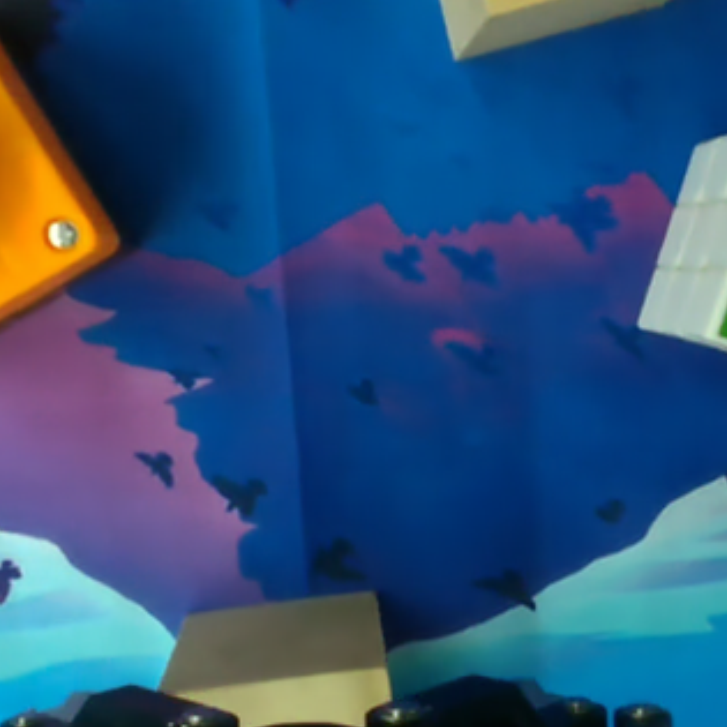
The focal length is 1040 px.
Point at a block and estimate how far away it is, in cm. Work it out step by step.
Pixel: (280, 661)
Opposite edges: (161, 681), (384, 656)
Size in pixels = √((384 - 161)² + (681 - 656)²) = 224 px
Physical size ≈ 5.7 cm
Depth = focal length · physical size / size in pixels = 1040 · 5.7 / 224 = 26.5 cm
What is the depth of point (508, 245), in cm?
30.3
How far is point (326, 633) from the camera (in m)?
0.284
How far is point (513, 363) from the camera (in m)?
0.308
